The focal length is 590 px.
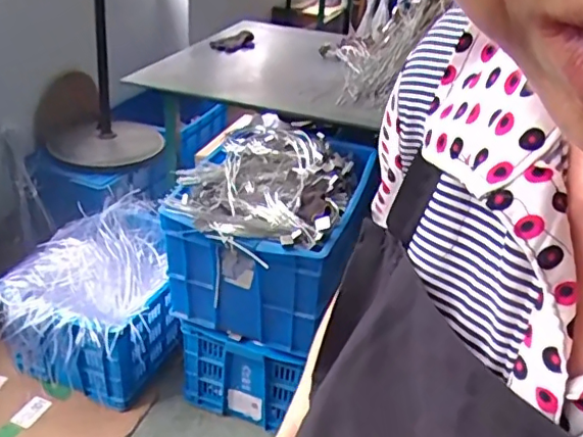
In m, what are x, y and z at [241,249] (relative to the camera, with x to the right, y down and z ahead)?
(-0.108, 0.067, 1.278)

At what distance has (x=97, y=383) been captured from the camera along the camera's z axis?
5.306ft

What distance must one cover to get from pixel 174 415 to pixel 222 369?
0.231 meters

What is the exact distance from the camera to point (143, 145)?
84.85 inches

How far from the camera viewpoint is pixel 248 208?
1.341 meters

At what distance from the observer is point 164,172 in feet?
7.431

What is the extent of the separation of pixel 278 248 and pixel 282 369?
15.33 inches

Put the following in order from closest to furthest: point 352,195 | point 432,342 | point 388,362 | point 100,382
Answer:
point 432,342, point 388,362, point 352,195, point 100,382

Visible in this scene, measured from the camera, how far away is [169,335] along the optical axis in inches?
67.54

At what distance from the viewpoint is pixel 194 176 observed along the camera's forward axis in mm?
1407

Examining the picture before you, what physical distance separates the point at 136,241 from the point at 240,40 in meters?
0.716

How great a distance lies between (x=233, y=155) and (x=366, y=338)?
1.212 m

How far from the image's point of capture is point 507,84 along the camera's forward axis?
22.2 cm

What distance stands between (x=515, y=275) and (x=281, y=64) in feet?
6.512

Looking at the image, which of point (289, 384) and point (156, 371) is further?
point (156, 371)

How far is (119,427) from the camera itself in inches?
63.53

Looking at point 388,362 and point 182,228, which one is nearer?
point 388,362

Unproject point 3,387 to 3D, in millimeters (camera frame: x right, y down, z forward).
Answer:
(-825, 484, 1690)

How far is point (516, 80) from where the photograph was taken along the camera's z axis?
21.8cm

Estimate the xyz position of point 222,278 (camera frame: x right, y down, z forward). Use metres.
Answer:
(-0.160, 0.138, 1.360)

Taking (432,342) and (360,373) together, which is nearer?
(432,342)

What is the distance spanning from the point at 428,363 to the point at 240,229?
1.038m

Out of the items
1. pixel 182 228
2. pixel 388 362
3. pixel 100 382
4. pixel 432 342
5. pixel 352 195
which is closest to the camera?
pixel 432 342
